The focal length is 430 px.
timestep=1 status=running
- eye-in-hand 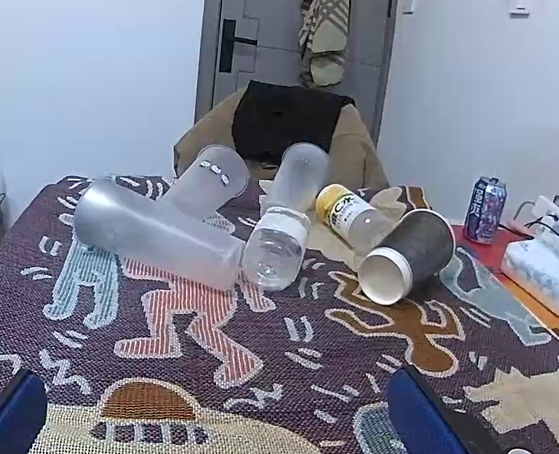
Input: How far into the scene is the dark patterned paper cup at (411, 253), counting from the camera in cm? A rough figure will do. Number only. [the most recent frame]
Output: 46
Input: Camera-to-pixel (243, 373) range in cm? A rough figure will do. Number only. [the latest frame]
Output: 33
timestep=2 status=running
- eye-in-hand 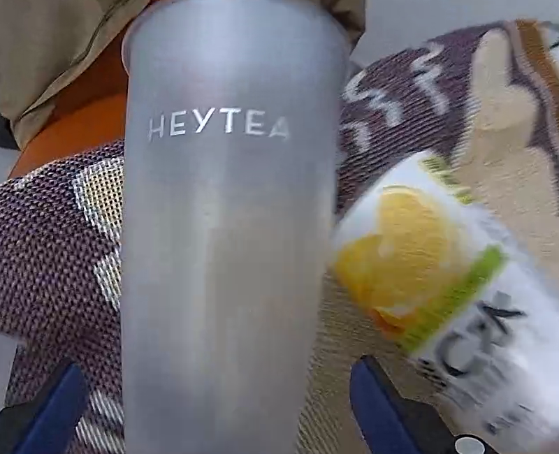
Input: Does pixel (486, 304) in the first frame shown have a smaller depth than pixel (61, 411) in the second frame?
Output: nope
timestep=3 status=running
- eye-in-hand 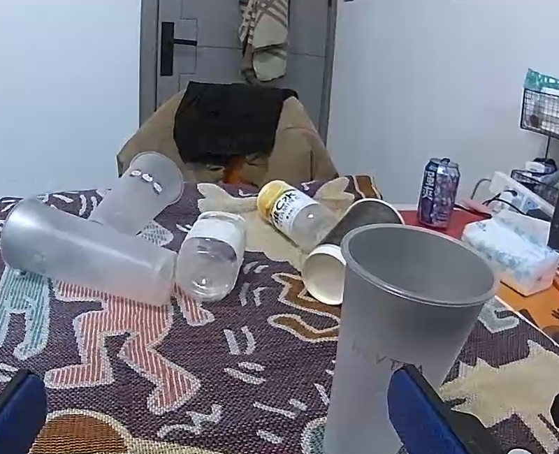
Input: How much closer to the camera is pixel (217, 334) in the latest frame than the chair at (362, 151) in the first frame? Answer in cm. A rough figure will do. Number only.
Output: 70
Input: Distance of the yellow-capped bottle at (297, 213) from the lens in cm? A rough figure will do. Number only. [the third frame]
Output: 56
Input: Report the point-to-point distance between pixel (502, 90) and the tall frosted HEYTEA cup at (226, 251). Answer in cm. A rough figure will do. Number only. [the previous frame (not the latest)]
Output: 20
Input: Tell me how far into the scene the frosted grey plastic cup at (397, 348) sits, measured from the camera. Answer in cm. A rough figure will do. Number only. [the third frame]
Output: 20
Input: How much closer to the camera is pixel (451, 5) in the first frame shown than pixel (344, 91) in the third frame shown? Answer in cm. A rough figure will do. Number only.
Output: 45
